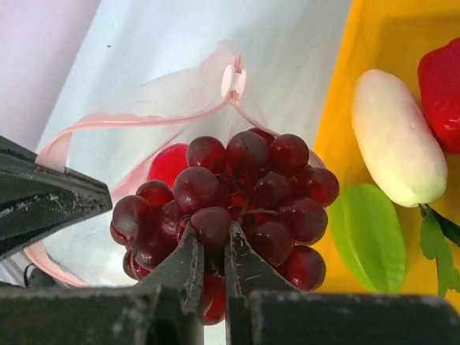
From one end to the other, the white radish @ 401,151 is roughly 12.6 centimeters.
